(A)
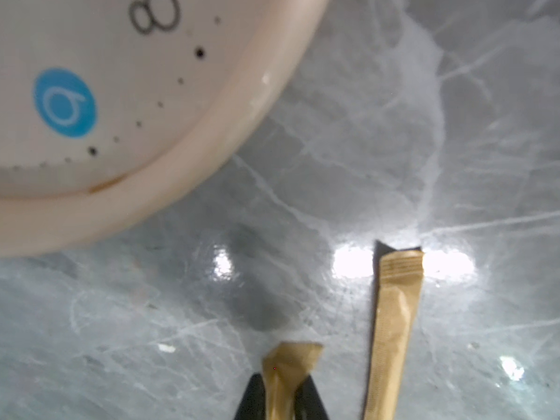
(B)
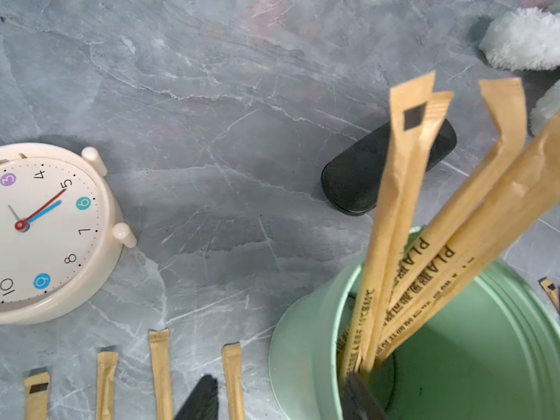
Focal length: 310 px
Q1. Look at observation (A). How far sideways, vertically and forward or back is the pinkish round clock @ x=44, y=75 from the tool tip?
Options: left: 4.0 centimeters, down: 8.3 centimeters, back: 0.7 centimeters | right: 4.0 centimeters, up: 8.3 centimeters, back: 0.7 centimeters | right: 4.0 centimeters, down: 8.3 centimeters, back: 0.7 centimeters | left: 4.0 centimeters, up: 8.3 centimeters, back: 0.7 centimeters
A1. left: 4.0 centimeters, up: 8.3 centimeters, back: 0.7 centimeters

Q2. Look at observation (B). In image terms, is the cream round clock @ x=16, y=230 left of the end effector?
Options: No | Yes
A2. Yes

